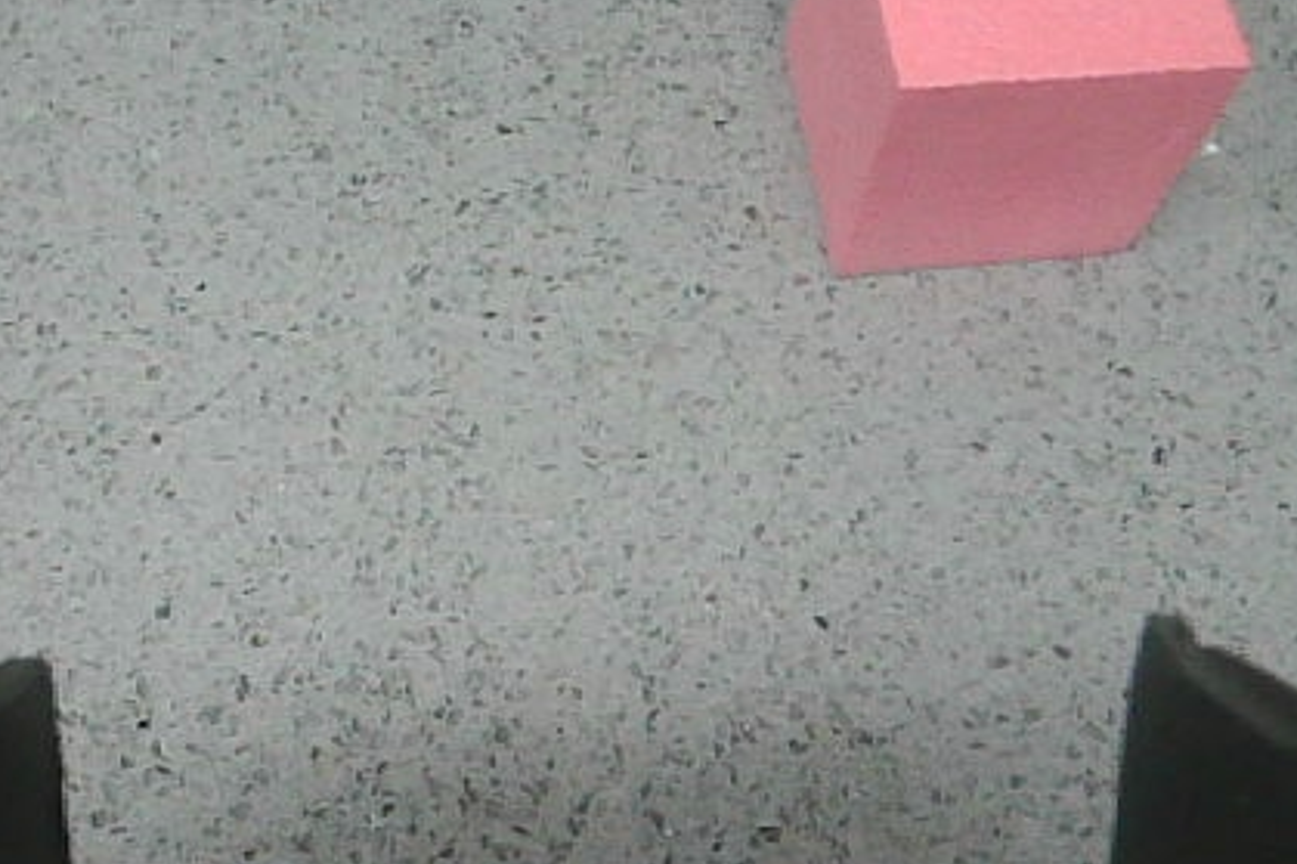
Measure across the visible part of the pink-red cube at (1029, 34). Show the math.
Physical span ≈ 8.3 cm
Edges: (791, 54), (1232, 18)
Apparent span = √((1232 − 791)² + (54 − 18)²) = 442 px
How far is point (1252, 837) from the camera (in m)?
0.092
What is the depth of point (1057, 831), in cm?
24.9
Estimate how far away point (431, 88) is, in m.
0.313
